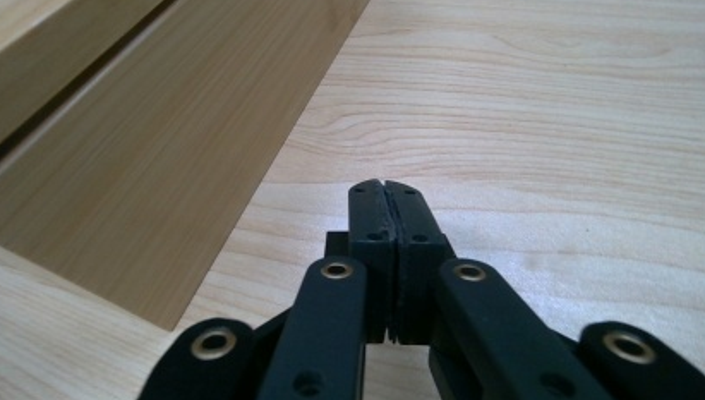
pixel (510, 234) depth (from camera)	13.1 centimetres.
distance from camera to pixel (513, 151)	15.0 centimetres.
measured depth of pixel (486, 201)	13.9 centimetres.
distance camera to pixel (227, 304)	12.9 centimetres.
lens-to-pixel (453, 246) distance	13.1 centimetres.
